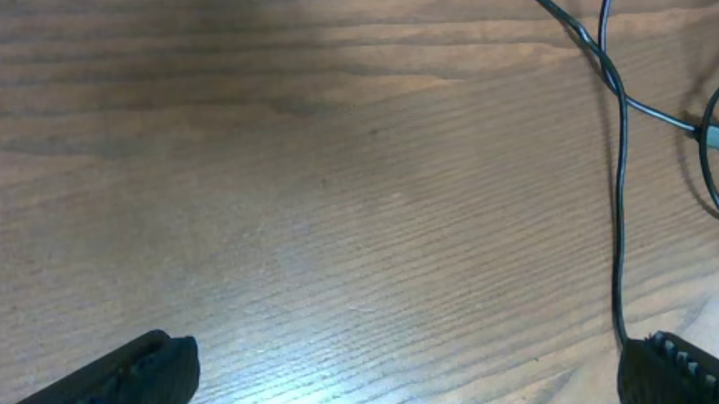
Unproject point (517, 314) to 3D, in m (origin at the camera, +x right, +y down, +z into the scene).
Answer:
(0.090, 0.064, 0.277)

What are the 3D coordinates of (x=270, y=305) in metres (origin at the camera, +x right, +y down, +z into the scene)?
(-0.042, 0.049, 0.246)

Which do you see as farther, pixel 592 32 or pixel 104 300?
pixel 592 32

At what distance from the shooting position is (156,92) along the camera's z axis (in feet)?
0.800

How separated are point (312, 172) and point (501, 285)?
12.2cm

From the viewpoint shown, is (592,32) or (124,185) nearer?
(124,185)

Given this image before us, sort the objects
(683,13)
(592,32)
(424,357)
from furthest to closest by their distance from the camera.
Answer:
(683,13) → (592,32) → (424,357)

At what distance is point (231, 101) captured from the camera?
0.825 feet

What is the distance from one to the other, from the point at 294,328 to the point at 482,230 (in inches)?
4.50

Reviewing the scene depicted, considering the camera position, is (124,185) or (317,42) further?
(317,42)

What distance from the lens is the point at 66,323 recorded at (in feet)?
0.740

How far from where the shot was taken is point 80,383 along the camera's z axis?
7.8 centimetres

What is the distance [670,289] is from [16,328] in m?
0.353

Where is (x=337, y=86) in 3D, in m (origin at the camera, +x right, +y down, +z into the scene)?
(-0.011, -0.061, 0.265)

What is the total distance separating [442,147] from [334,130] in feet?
0.203

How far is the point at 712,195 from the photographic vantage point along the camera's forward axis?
1.038ft

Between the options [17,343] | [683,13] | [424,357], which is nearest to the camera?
[17,343]

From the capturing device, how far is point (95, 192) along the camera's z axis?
0.234 meters

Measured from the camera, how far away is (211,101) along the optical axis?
24.9cm

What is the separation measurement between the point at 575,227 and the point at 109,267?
249 mm

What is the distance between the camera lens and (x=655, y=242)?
1.002 feet

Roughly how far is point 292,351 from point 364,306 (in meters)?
0.041

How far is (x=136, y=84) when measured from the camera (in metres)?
0.242
